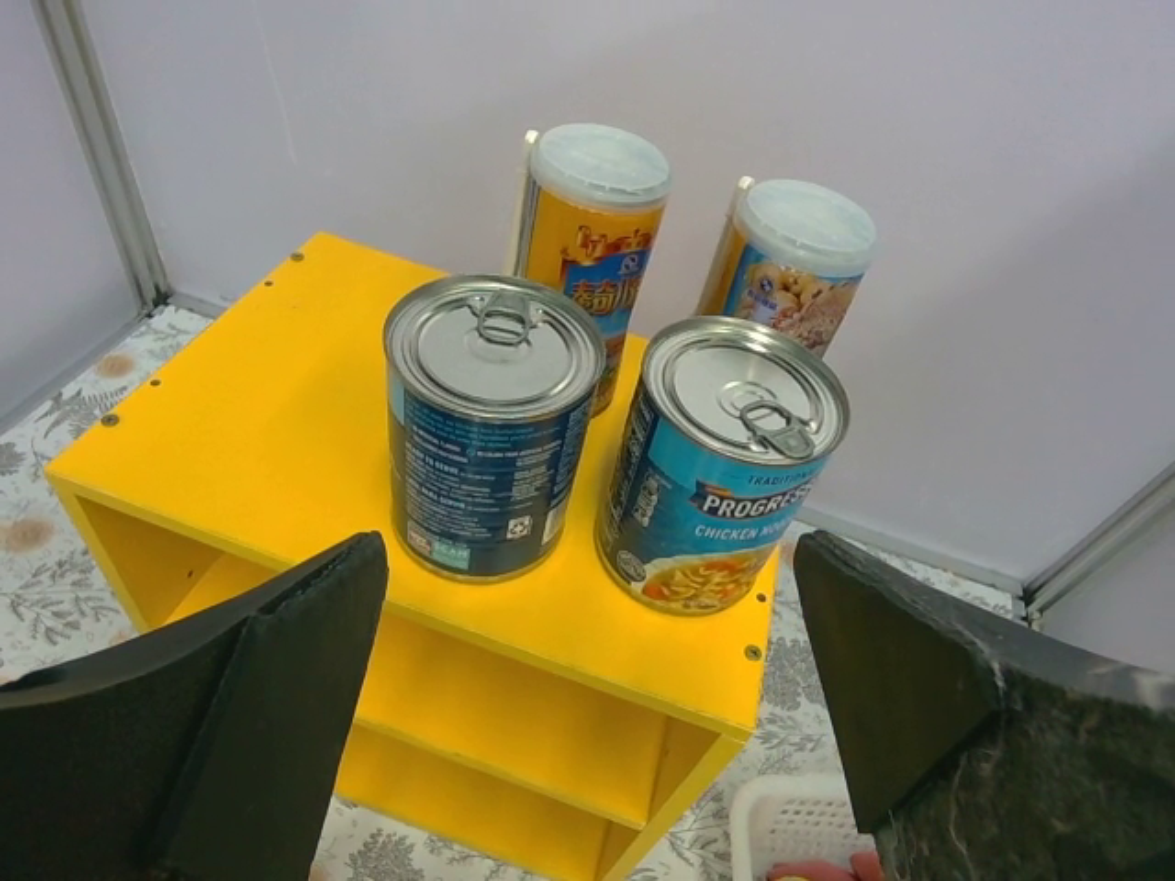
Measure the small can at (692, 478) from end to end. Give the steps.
Real size ~ 13.6 cm
Edges: (625, 589), (780, 334)
Size in the image = sqrt((780 - 625)**2 + (589 - 334)**2) = 298 px
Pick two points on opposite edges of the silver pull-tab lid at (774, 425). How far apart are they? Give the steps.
Real size ~ 3.2 cm
Edges: (744, 406), (814, 451)
Size in the image = sqrt((814 - 744)**2 + (451 - 406)**2) = 83 px
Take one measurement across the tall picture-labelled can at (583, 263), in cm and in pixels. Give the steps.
Real size ~ 6.5 cm
Edges: (515, 245), (642, 280)
Size in the image = sqrt((642 - 515)**2 + (280 - 245)**2) = 132 px
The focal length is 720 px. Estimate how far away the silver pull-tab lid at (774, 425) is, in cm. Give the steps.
Distance = focal length * real size / size in the image = 720 * 3.2 / 83 = 27.8 cm
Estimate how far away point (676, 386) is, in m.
0.285
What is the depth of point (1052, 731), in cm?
6.4
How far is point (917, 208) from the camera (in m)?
0.616
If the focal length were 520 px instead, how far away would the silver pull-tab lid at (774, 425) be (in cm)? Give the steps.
Distance = focal length * real size / size in the image = 520 * 3.2 / 83 = 20.0 cm
